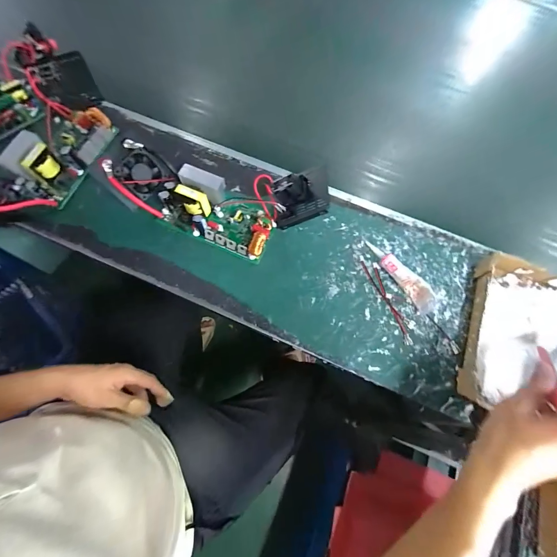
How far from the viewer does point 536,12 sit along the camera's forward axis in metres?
0.82

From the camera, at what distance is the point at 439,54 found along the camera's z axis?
98.6 centimetres

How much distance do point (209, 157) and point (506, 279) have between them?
1.829ft

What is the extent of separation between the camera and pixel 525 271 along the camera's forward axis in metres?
0.47

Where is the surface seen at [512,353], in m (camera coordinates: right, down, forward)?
(0.352, 0.113, 0.441)

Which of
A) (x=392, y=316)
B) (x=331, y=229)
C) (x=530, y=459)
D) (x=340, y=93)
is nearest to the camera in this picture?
(x=530, y=459)

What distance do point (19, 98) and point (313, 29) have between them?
91.0 centimetres

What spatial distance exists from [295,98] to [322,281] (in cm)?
114.3

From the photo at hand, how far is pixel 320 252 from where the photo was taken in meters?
0.49

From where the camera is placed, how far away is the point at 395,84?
3.614ft

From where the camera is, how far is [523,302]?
0.47m

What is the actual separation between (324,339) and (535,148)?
54.33 inches

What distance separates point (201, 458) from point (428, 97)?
1362mm

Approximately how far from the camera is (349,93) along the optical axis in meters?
1.16

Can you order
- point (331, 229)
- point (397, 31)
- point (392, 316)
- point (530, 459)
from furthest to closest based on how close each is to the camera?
1. point (397, 31)
2. point (331, 229)
3. point (392, 316)
4. point (530, 459)

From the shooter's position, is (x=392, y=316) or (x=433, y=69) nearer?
(x=392, y=316)

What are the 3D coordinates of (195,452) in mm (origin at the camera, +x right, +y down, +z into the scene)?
(-146, 305, 514)

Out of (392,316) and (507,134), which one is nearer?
(392,316)

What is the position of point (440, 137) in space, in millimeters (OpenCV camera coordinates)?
(672, -583, 1214)

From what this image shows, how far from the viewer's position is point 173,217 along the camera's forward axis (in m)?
0.50

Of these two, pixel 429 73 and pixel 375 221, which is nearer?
pixel 375 221

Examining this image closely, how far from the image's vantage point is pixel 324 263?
1.580 feet

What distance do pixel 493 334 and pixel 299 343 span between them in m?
0.30
